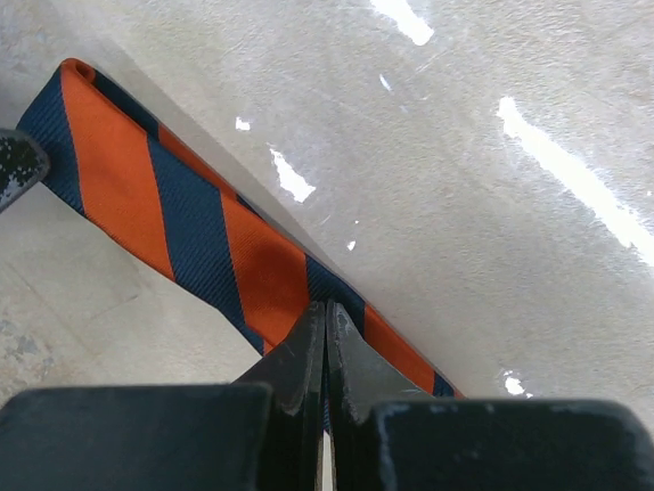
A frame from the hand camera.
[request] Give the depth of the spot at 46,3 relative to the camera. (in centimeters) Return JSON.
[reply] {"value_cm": 15.3}
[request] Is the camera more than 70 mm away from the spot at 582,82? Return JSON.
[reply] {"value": true}
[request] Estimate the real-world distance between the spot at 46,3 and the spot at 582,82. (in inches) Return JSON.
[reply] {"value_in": 6.7}
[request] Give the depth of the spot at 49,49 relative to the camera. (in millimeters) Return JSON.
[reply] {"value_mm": 156}
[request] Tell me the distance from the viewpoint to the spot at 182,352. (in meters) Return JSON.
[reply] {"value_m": 0.174}
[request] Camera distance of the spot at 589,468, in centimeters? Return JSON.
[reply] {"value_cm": 3.0}
